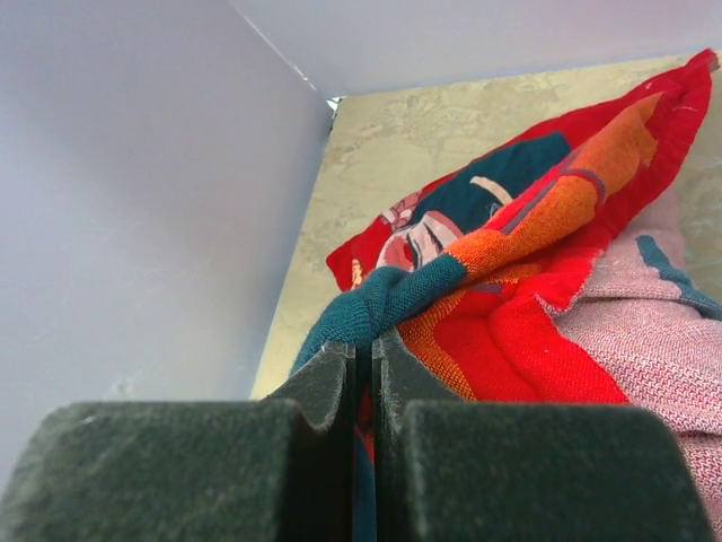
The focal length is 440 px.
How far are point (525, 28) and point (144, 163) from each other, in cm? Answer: 51.4
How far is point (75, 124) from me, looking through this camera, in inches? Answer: 19.7
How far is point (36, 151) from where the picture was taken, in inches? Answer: 18.7
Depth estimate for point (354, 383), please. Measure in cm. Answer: 9.8
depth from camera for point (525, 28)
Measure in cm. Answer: 55.0
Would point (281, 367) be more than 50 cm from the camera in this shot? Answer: yep
